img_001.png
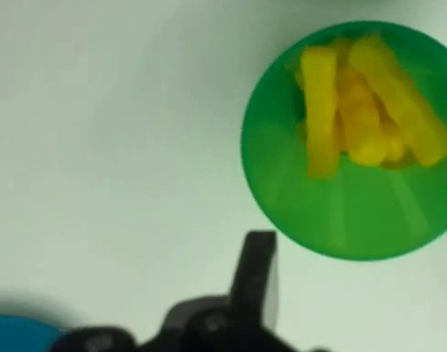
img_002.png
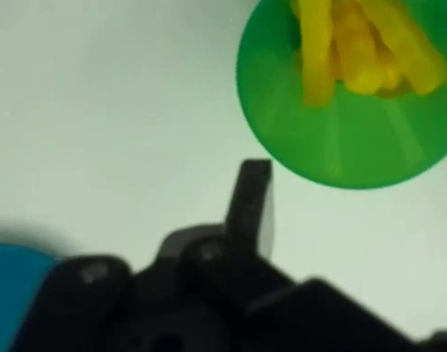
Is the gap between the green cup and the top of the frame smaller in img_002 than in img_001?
Yes
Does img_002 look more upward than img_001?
No
